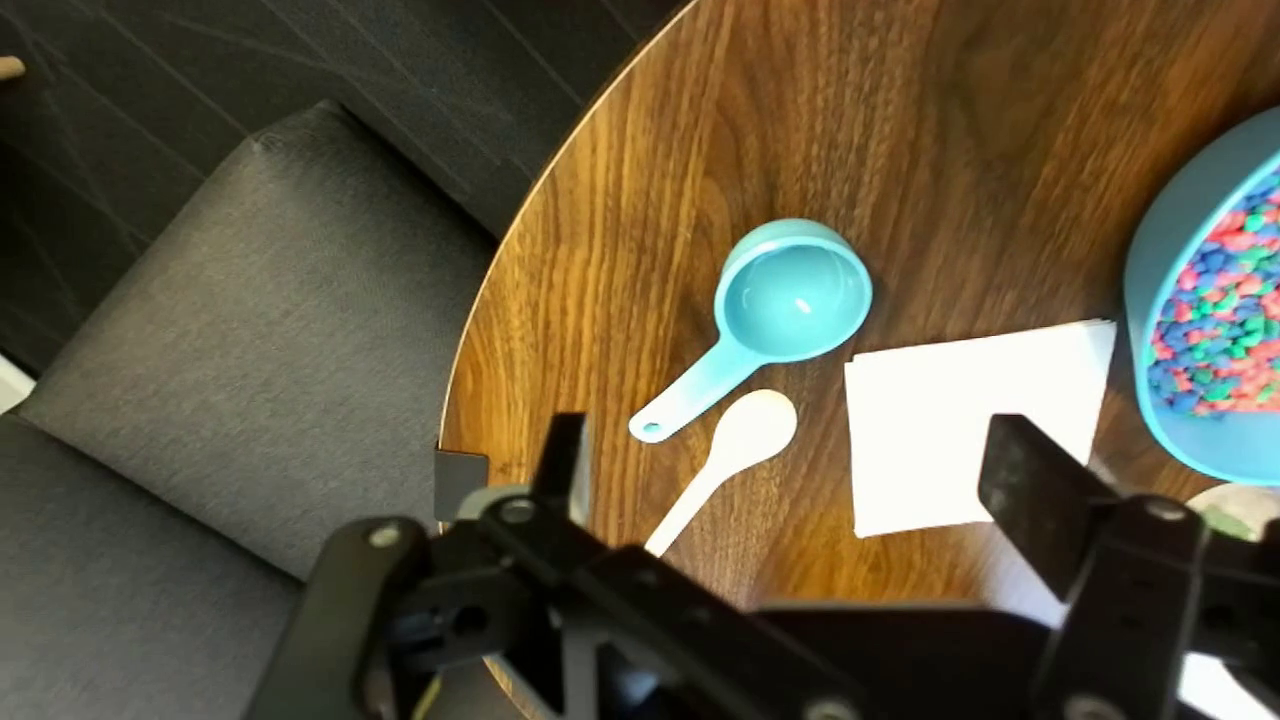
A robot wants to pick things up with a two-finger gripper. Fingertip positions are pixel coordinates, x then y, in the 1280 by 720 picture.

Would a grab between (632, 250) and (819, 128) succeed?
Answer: No

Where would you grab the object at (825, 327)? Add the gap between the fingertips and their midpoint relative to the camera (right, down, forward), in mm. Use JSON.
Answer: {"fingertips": [[761, 205], [772, 373]], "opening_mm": 84, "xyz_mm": [54, -30, 325]}

